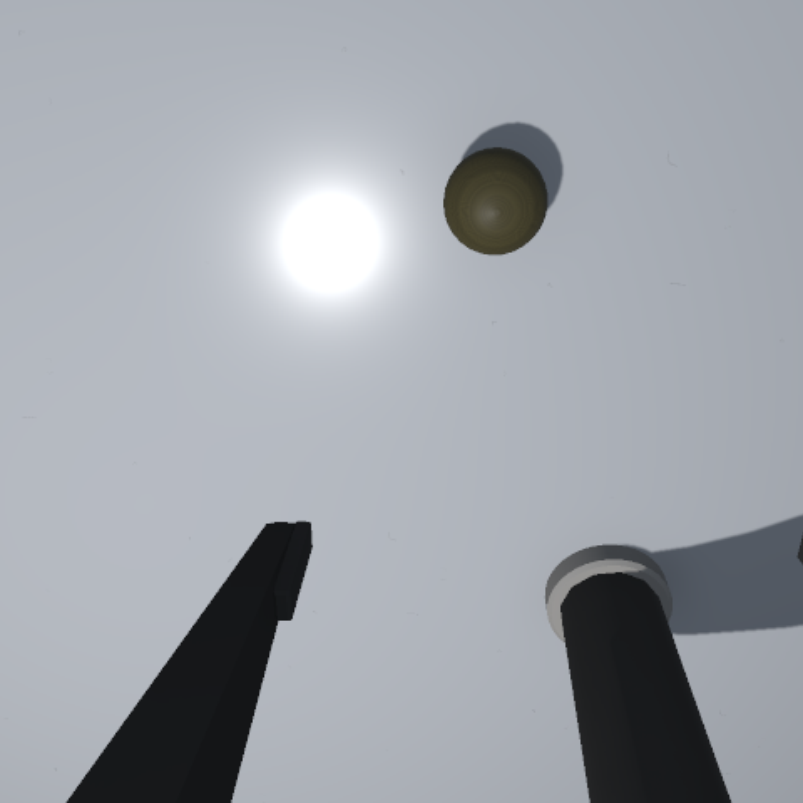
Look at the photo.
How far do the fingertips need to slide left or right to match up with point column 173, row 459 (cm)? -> About 20.6 centimetres to the left, I think.
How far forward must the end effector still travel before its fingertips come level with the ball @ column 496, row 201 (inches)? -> Roughly 11.2 inches.
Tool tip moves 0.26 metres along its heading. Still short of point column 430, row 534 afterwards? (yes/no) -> yes
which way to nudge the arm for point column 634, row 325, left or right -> Right!
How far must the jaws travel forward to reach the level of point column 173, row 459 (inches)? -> Approx. 14.0 inches.
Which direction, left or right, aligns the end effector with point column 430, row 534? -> Left, no doubt.
